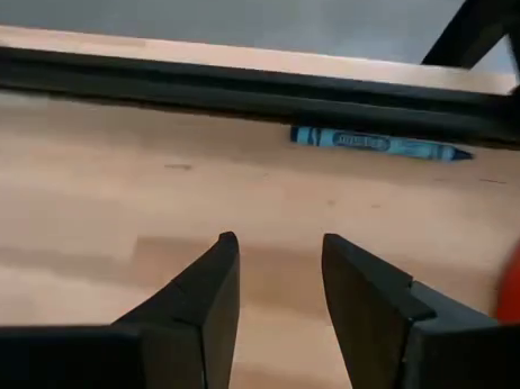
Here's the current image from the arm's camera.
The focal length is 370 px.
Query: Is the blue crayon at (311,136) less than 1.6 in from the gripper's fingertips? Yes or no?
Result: No
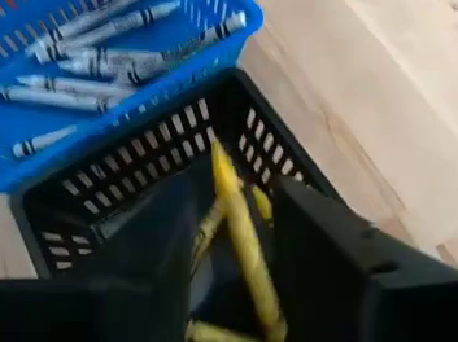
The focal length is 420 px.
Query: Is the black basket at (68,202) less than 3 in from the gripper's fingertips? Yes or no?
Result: No
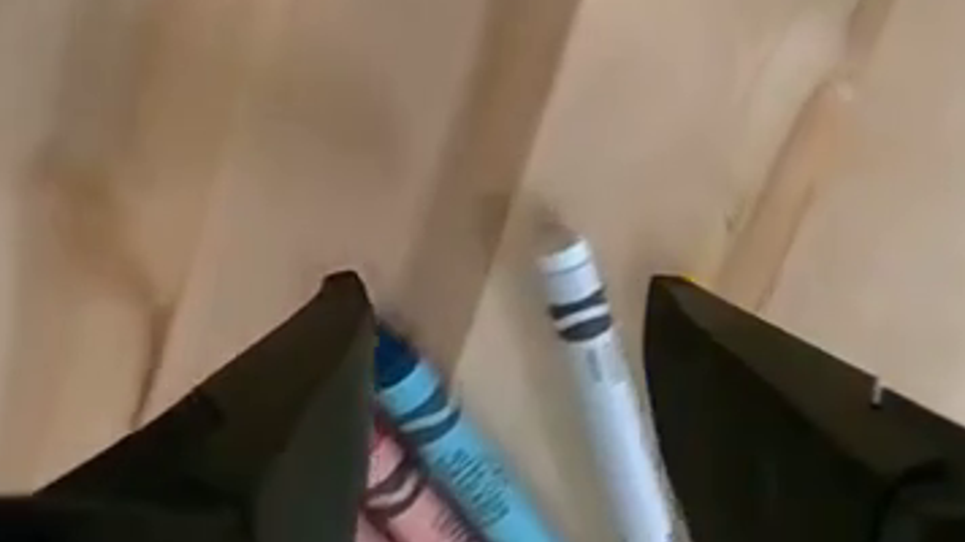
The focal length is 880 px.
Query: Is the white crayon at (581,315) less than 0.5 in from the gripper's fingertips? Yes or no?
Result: No
